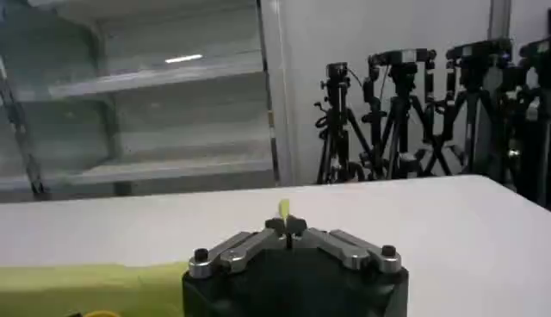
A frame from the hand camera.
Prompt: quick q: the surface at [257, 54] farther from cam than the surface at [516, 144]? Return a boolean.
Response: true

Prompt: Which is closest to the camera between the surface at [515, 36] and the surface at [520, 279]? Answer in a sentence.
Response: The surface at [515, 36] and the surface at [520, 279] differ in depth, and the closer of them is the surface at [520, 279].

Prompt: The surface at [59, 108] is how far from the camera? Round it. Answer in a sentence.
Response: In this image, the depth of the surface at [59, 108] is roughly 4 ft.

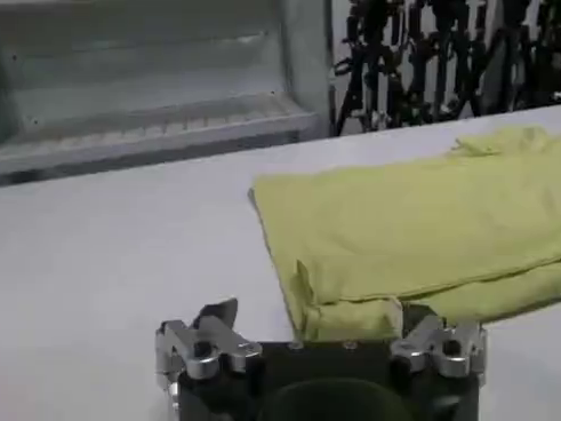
Prompt: quick q: the surface at [456, 284] farther from cam than the shirt seen at [463, 230]? Return a boolean.
Response: false

Prompt: Which is closest to the camera between the surface at [430, 270] and the surface at [170, 172]? Answer in a sentence.
Response: The surface at [430, 270] and the surface at [170, 172] differ in depth, and the closer of them is the surface at [430, 270].

Prompt: The surface at [31, 69] is how far from the camera? Round it. Answer in a sentence.
Response: In this image, the depth of the surface at [31, 69] is roughly 4 ft.

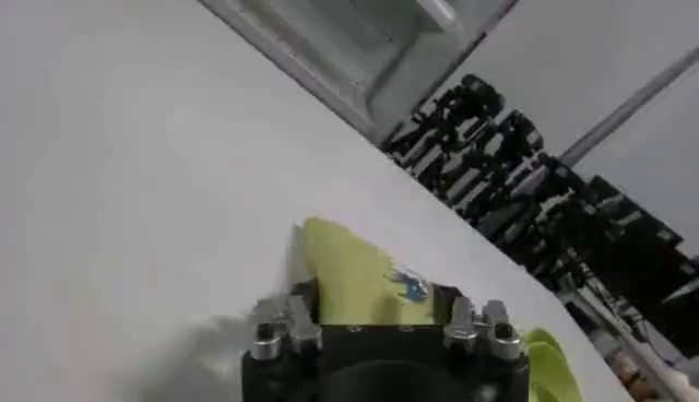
Prompt: quick q: the surface at [676, 186] farther from cam than the surface at [567, 24]? Return a boolean.
Response: true

Prompt: Which is closest to the camera between the surface at [547, 113] and the surface at [334, 31]? Answer in a sentence.
Response: The surface at [547, 113] and the surface at [334, 31] differ in depth, and the closer of them is the surface at [334, 31].

Prompt: The surface at [661, 68] is how far from the camera? Round it. Answer in a sentence.
Response: In this image, the depth of the surface at [661, 68] is roughly 6 ft.

